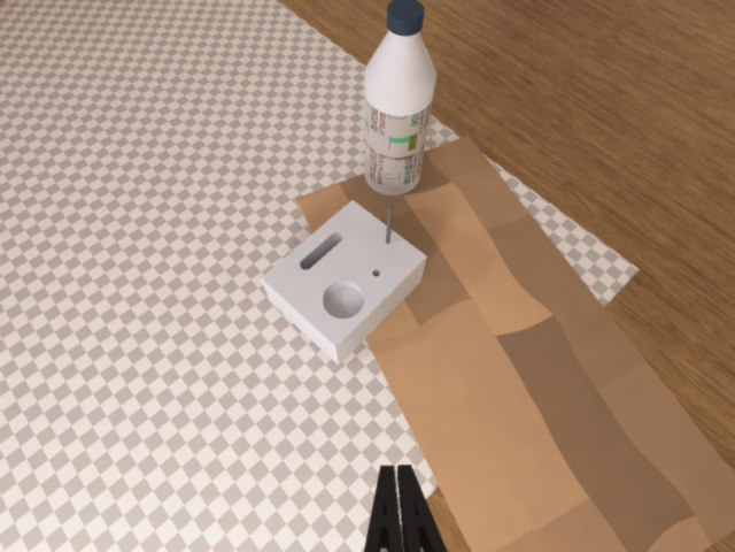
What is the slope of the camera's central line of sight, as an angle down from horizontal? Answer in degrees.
62
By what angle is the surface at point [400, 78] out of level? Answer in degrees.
63
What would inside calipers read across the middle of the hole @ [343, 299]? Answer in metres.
0.04
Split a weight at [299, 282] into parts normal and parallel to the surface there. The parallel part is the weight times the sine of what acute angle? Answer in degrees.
0
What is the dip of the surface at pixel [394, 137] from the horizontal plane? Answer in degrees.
90
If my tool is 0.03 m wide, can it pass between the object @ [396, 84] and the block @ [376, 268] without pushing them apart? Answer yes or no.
Yes.
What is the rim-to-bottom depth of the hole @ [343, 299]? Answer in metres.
0.01
